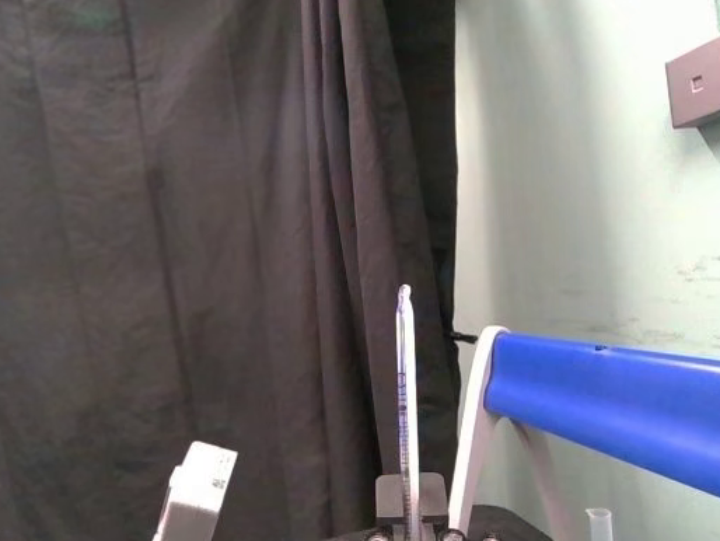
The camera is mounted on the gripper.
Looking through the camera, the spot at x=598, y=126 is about 87.8cm away.
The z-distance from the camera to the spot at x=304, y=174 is 110.1cm.
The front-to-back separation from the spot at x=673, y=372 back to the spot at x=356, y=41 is 59.7cm.
